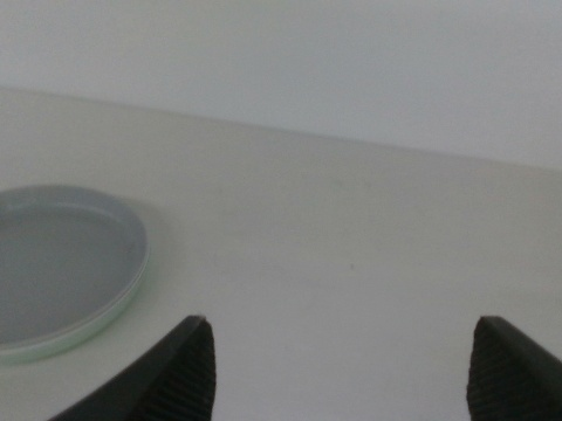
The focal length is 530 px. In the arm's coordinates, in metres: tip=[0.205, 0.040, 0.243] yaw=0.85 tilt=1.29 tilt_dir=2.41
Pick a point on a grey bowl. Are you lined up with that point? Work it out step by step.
Grey bowl: pixel (32, 257)
Going straight down, the gripper lands: below the image
Error right in the image ≈ -0.238 m
Error up in the image ≈ 0.256 m
Image right, in the arm's axes = (cos(yaw), sin(yaw)) = (cos(0.85), sin(0.85)) = (0.660, 0.751)
Image up, in the arm's axes = (-sin(yaw), cos(yaw)) = (-0.751, 0.660)
Move = error right × image right + error up × image up = -0.238 × (0.660, 0.751) + 0.256 × (-0.751, 0.660) = (-0.349, -0.010) m
Goal = tip + move = (0.205, 0.040) + (-0.349, -0.010) = (-0.144, 0.030) m
Distance to move = √((-0.349)² + (-0.010)²) = 0.349 m
Lined up (within 0.02 m)? 0.349 ≥ 0.02, so no
